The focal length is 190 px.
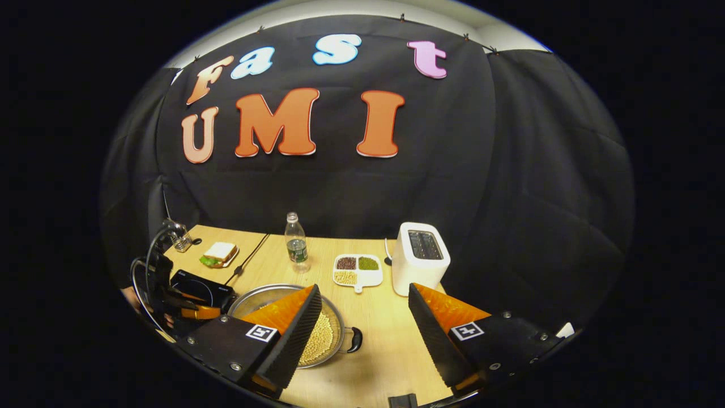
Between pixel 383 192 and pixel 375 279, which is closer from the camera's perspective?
pixel 375 279

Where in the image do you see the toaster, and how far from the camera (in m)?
(420, 256), 0.391 m

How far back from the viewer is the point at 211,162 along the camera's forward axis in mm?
591

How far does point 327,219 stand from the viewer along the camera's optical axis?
0.772m

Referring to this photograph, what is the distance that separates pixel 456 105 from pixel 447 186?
397 millimetres

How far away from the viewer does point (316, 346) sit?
0.969 ft

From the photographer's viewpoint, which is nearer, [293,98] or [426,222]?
[293,98]

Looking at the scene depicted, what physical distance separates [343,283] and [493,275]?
25.08 inches

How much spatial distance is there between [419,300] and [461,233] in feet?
2.878

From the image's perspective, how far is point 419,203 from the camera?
2.468 feet

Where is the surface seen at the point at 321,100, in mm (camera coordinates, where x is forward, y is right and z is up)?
(514, -131, 478)

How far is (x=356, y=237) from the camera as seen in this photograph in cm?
82.4

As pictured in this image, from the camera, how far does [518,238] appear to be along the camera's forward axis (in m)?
0.517

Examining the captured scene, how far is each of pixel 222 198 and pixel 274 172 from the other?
317 mm

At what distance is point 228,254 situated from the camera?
20.74 inches

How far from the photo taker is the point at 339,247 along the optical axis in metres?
0.681

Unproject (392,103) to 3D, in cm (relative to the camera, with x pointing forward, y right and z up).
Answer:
(53.0, 11.7, 47.0)

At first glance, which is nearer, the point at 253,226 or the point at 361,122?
the point at 361,122
